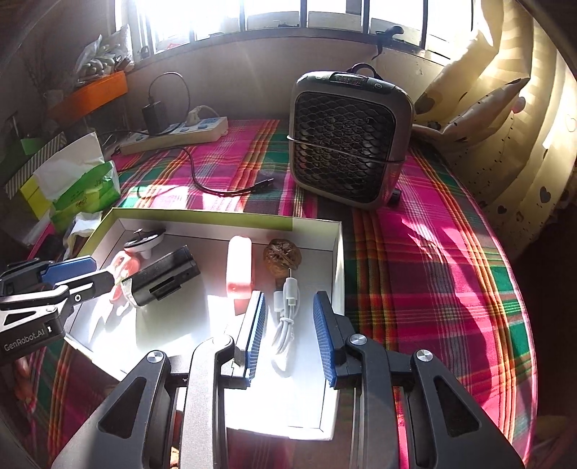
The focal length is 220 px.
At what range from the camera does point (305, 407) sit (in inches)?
4.34

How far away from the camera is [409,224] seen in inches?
8.48

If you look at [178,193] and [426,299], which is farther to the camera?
[178,193]

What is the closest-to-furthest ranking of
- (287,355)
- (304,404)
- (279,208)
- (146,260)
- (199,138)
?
(304,404) → (287,355) → (146,260) → (279,208) → (199,138)

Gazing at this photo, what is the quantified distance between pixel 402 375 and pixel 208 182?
281mm

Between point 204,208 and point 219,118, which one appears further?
point 219,118

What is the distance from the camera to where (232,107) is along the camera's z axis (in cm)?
46.2

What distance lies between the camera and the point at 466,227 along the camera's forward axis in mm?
214

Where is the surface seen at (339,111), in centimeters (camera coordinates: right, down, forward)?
(4.5, -11.1, 16.3)

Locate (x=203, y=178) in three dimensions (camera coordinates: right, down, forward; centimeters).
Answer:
(-11.1, -8.6, 27.6)

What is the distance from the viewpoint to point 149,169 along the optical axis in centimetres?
31.3

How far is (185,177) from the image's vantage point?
0.280m

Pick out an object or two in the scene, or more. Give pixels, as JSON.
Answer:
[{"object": "coiled white cable", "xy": [287, 318]}]

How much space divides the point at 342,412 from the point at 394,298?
9.8cm

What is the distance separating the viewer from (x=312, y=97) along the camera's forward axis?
165 mm

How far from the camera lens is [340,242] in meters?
0.156

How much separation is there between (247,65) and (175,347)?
1.781ft

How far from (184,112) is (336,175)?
0.498 m
